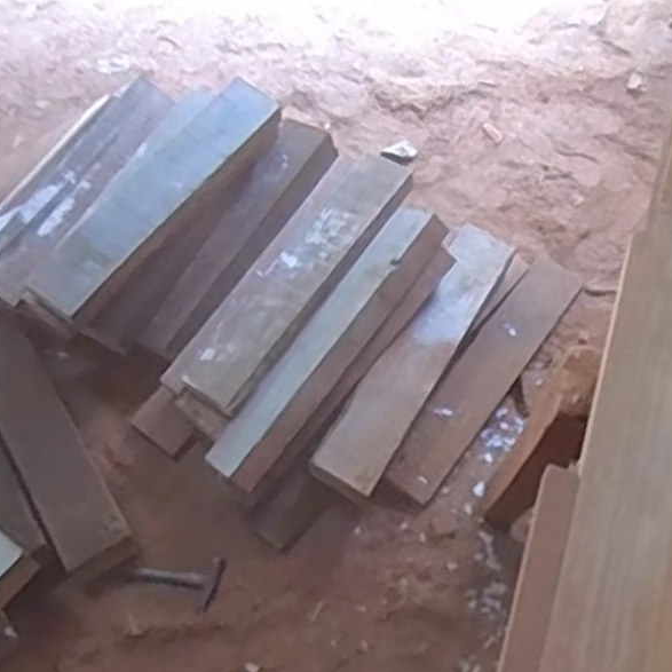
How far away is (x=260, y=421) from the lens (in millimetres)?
1318

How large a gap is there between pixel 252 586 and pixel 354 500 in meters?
0.21

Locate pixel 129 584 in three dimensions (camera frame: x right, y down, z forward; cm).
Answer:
(-32.9, 39.8, 136.5)

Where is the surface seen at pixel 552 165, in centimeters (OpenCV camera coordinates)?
(44.2, -34.8, 169.1)

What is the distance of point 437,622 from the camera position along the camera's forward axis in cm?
132.8

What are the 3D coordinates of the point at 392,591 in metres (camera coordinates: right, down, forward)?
(0.092, 0.411, 1.359)

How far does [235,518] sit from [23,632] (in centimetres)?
37.0

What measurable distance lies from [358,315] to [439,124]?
0.62 m

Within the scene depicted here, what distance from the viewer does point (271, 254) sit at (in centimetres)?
146.9

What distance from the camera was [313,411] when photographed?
1.33 meters

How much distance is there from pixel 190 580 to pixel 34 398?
1.420 feet

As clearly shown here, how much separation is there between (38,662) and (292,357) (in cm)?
61.3

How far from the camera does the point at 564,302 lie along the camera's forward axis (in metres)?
1.52

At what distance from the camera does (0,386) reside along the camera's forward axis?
1504 mm

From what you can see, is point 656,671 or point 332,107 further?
point 332,107

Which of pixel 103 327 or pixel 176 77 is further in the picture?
pixel 176 77

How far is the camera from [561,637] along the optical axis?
59.2 centimetres

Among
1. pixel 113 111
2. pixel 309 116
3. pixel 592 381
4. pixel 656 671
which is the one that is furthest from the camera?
pixel 309 116

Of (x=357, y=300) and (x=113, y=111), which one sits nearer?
(x=357, y=300)

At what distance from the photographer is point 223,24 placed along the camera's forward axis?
6.418 feet

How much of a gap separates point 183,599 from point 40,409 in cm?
42.4

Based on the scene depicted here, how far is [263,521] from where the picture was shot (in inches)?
54.40

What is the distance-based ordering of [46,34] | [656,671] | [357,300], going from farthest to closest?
1. [46,34]
2. [357,300]
3. [656,671]
